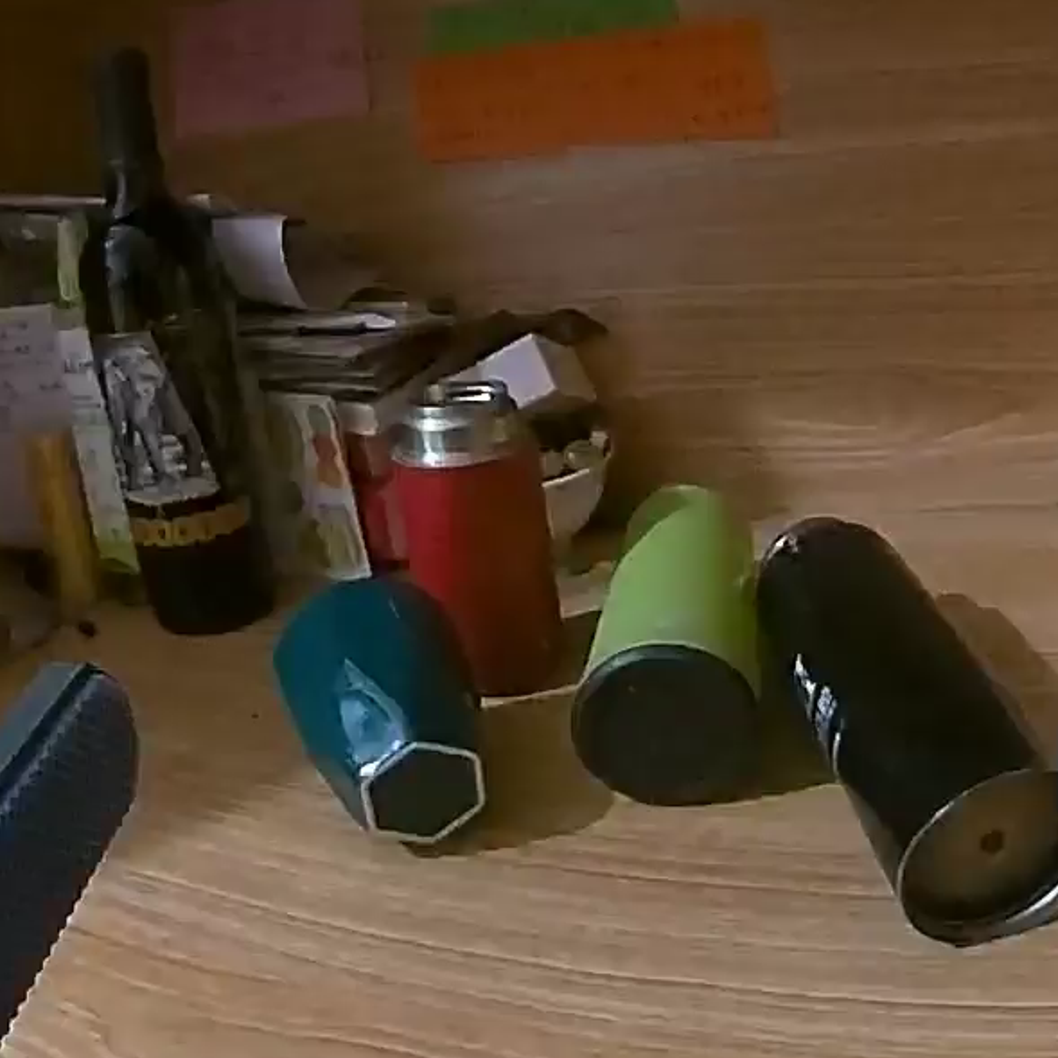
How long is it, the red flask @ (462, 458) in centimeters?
13.5cm.
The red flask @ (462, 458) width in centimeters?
6.1cm.
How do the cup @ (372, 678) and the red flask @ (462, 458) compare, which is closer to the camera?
The cup.
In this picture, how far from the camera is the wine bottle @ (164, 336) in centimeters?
50.4cm.
